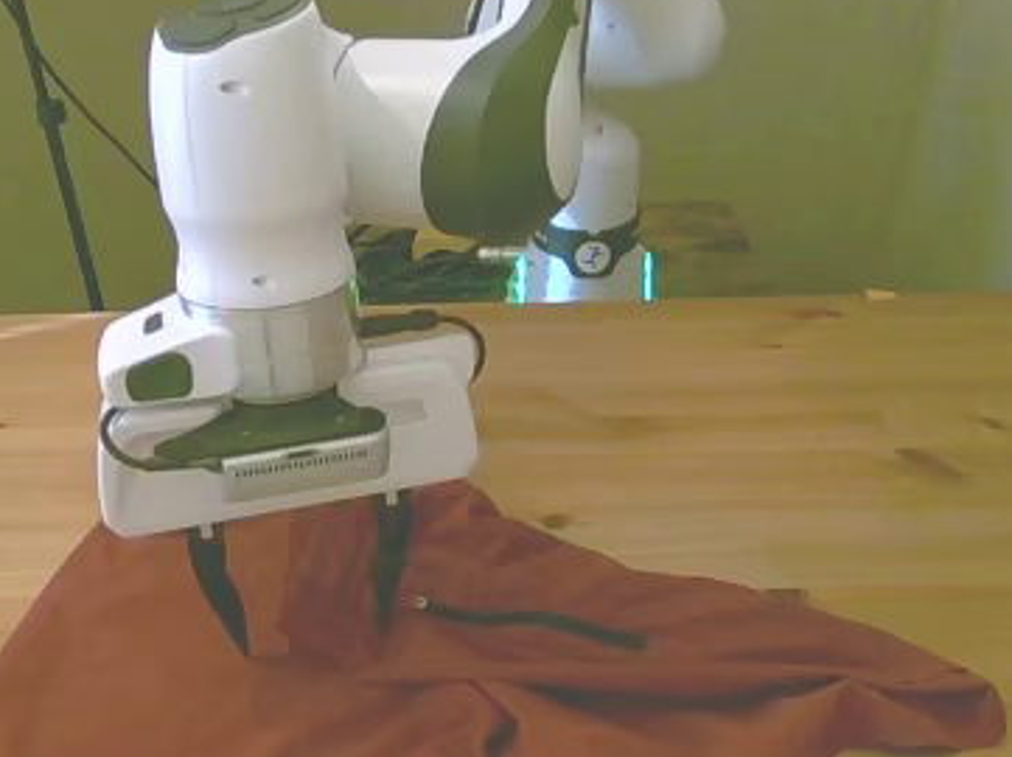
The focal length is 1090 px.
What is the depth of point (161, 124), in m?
0.479
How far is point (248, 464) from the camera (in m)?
0.559
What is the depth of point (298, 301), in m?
0.507
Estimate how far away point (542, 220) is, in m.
0.534
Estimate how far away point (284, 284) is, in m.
0.497
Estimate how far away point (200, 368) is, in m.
0.512
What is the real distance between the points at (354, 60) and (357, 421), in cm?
18.2
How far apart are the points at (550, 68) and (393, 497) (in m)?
0.239
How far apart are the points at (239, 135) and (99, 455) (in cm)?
17.6
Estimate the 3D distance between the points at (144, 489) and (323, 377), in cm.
11.2
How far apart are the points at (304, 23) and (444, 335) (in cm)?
17.5
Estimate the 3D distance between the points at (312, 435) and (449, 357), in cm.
8.2
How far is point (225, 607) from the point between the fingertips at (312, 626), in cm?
5.8
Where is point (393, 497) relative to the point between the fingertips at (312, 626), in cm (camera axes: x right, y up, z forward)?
4.8, 7.9, -3.7
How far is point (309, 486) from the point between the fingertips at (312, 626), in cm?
10.6
